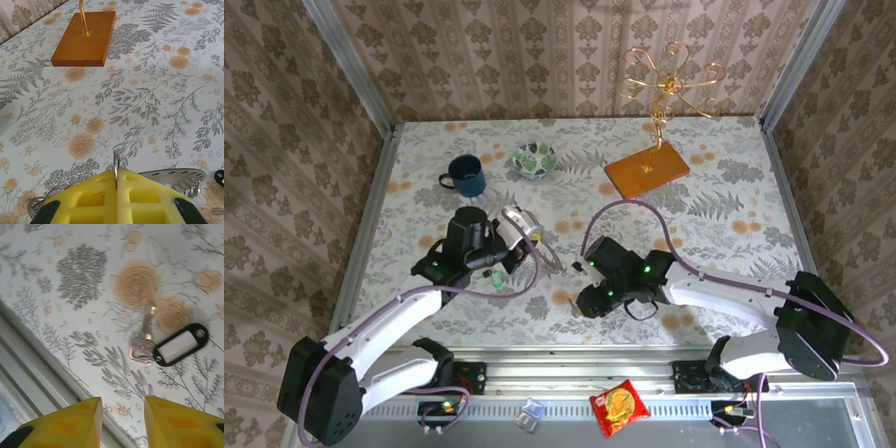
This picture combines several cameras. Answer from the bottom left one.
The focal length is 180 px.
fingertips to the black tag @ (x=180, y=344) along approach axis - 2.5 in
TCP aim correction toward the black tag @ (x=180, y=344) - 1.9 in right / 0.1 in up
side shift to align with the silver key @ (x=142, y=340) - 0.7 in right
